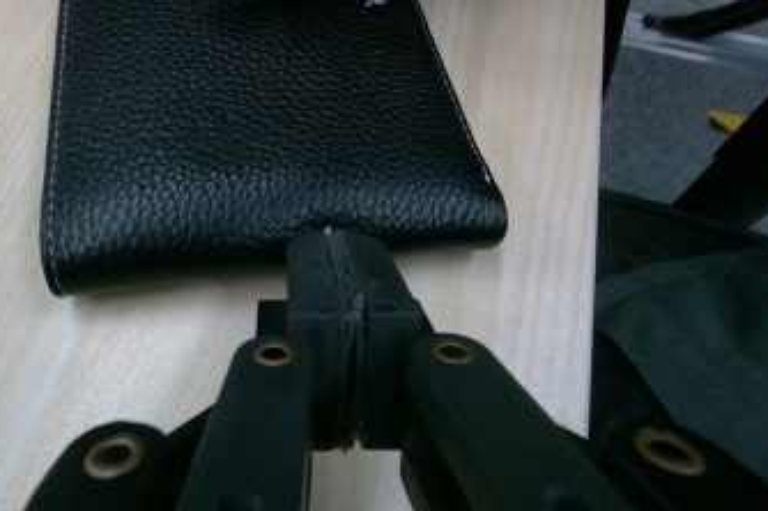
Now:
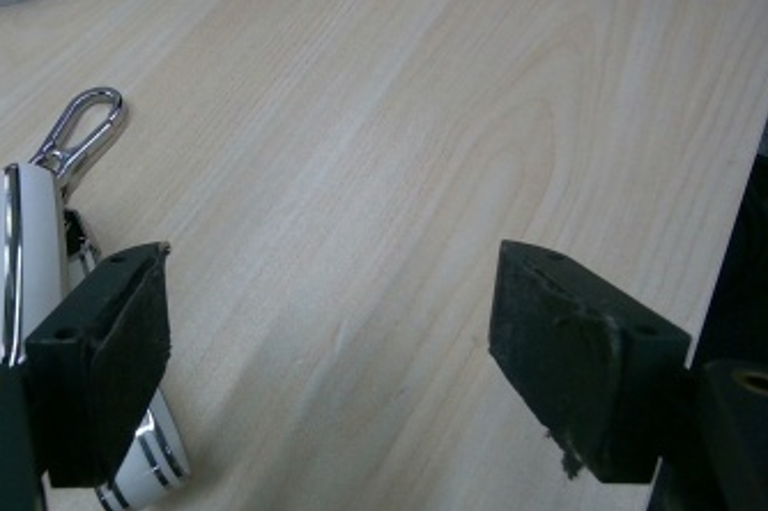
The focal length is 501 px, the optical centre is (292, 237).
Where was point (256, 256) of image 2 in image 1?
out of view
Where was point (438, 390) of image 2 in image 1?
out of view
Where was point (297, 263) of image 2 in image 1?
out of view
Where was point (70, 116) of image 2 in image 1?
out of view
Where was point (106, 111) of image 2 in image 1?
out of view
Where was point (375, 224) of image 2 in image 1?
out of view
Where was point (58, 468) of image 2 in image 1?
on the gripper
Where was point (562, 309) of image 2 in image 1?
on the gripper
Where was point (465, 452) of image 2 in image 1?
out of view
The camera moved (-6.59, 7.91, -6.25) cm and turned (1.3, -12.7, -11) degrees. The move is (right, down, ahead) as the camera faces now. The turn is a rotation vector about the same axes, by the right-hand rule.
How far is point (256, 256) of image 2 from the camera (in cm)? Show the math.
In image 1: out of view, so can't triangulate
Depth by eye: about 15.0 cm
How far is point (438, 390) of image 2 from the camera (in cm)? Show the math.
In image 1: out of view, so can't triangulate
Depth by eye: about 12.8 cm
